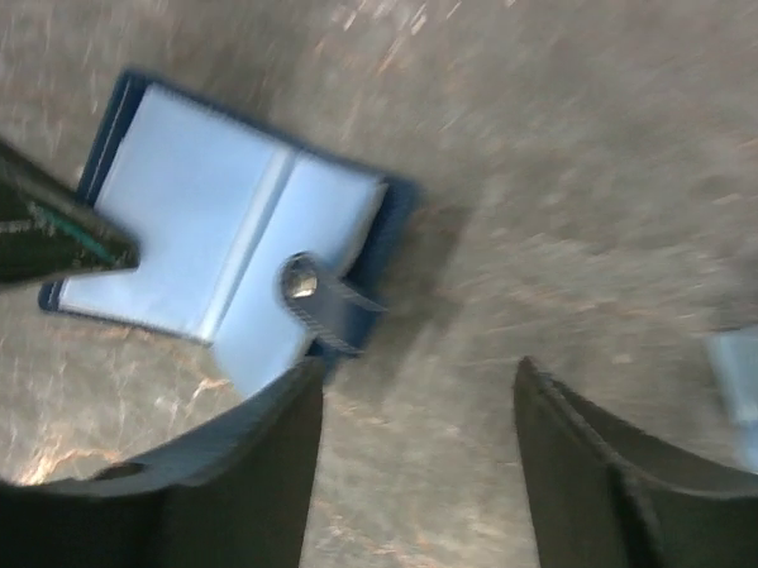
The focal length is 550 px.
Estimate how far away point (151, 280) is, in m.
0.227
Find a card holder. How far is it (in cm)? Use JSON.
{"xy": [263, 222], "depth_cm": 22.6}
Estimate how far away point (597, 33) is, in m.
0.223
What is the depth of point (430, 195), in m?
0.237
